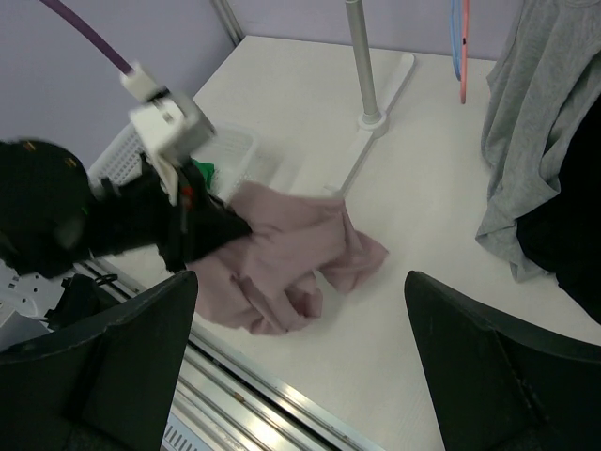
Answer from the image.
depth of the spot at pixel (x=303, y=227)
(A) 22.2cm
(B) 38.8cm
(C) 67.8cm
B
Please tell me the depth of the spot at pixel (x=446, y=203) as seen from the camera.
(A) 35.7cm
(B) 59.1cm
B
Which is the closer of the two, the spot at pixel (x=149, y=273) or the spot at pixel (x=258, y=13)?
(A) the spot at pixel (x=149, y=273)
(B) the spot at pixel (x=258, y=13)
A
What distance separates the spot at pixel (x=328, y=57) from the camera?
(A) 86.6cm
(B) 273.5cm
(C) 153.9cm
A
